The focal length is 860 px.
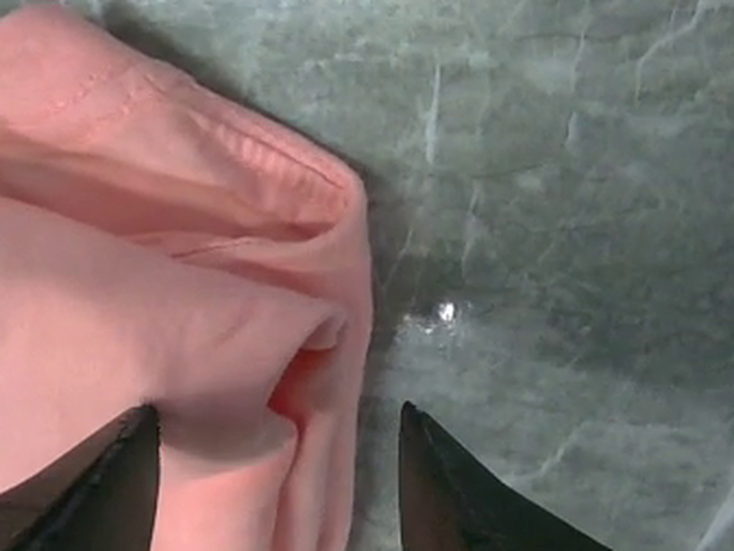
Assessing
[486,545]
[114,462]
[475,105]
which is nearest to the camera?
[486,545]

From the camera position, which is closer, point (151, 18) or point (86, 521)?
point (86, 521)

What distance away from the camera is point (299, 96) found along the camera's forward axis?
164 millimetres

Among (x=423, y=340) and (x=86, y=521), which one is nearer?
(x=86, y=521)

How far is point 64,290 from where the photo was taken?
0.498 ft

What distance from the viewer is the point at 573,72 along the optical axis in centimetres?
14.9

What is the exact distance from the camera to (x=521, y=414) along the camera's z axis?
0.17 metres

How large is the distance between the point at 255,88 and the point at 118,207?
0.125 ft

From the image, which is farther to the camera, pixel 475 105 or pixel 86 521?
pixel 475 105

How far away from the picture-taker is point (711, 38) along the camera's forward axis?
14.1 cm

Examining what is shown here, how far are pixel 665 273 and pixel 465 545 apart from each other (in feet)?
0.28

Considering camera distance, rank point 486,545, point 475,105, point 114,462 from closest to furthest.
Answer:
point 486,545
point 114,462
point 475,105

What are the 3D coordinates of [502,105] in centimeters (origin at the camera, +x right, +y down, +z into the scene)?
(2.3, -3.0, 15.4)

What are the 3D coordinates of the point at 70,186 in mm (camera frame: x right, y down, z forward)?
(-62, -19, 177)

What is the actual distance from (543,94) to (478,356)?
5.2 cm

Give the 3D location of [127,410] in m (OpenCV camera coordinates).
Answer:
(-0.041, 0.023, 0.142)

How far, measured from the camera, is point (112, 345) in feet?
0.49

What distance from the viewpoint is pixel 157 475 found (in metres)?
0.15

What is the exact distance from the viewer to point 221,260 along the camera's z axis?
6.45 inches

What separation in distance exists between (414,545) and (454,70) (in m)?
0.08

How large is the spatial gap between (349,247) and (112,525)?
0.222 feet

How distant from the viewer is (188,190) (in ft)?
0.55

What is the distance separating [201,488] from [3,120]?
86 millimetres
